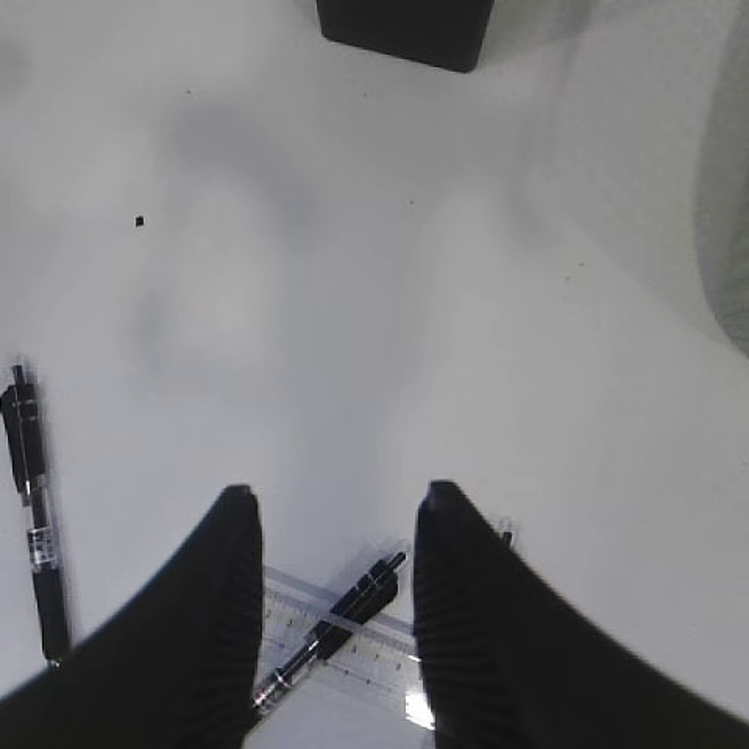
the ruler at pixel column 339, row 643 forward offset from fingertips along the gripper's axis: 5.9 inches
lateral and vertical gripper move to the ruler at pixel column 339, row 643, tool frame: right 0.2 inches; down 7.2 inches
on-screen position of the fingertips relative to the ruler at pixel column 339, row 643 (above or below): above
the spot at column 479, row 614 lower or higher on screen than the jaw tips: lower
